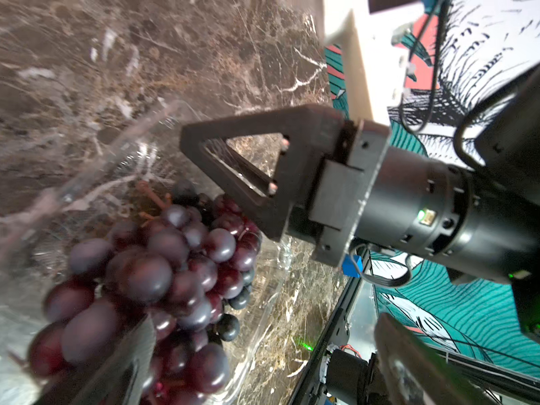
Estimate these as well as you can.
What lateral and vertical jog brings the TCP onto the line toward the container located at (7, 263)?
Options: 13.6cm to the right / 0.3cm up | 13.6cm to the left / 0.3cm up
Answer: 13.6cm to the left / 0.3cm up
how far forward must the claw go to be level with the container located at (7, 263)
Options: 5.9cm | 1.6cm | 3.1cm | 0.8cm
Answer: 3.1cm
